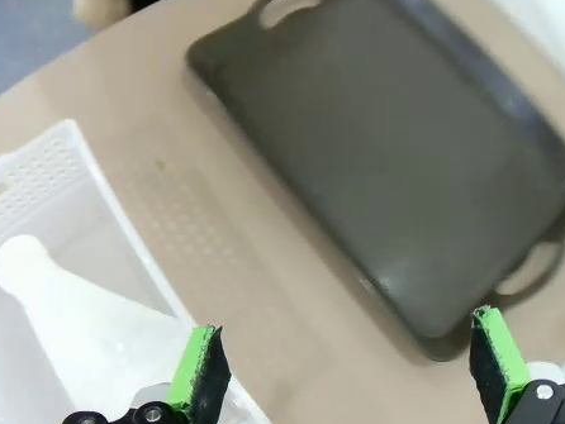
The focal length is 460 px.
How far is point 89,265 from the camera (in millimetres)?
381

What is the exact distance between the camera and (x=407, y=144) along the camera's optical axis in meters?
0.450

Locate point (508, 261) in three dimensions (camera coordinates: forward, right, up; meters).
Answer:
(0.420, 0.225, -0.051)

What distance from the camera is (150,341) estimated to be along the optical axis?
282mm

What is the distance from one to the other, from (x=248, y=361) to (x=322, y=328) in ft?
0.226

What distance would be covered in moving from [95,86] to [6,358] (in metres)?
0.281

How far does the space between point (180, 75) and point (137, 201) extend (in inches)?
5.62

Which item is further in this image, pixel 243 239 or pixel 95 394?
pixel 243 239

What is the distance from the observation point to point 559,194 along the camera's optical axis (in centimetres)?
45.4

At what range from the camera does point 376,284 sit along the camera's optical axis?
0.393 m

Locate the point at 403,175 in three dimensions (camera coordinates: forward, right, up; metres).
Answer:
(0.438, 0.118, 0.036)

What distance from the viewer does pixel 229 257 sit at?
397 millimetres

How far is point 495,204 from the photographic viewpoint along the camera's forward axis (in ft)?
1.442

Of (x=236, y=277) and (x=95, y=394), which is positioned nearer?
(x=95, y=394)

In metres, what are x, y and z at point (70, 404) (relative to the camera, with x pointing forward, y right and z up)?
(0.338, -0.182, -0.162)

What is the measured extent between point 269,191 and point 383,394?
208 millimetres

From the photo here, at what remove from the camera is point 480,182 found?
1.463 feet

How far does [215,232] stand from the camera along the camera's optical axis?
0.403 meters

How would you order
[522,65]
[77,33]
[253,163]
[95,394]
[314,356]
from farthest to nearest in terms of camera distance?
[77,33]
[522,65]
[253,163]
[314,356]
[95,394]

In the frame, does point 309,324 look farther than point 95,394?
Yes

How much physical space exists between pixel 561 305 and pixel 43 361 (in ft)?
1.651

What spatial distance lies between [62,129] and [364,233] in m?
0.277

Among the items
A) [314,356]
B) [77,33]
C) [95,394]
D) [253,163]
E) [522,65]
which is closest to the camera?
[95,394]
